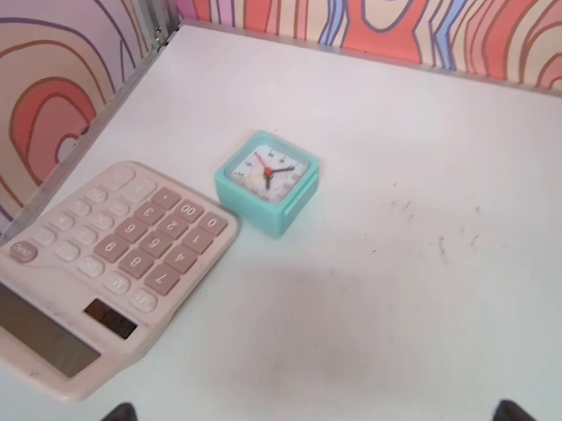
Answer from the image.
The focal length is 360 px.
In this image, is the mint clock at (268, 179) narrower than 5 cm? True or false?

false

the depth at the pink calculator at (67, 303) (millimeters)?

211 mm.

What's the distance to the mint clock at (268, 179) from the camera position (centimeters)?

Its depth is about 27 cm.

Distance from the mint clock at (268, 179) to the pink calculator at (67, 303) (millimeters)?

Somewhere around 147 mm.

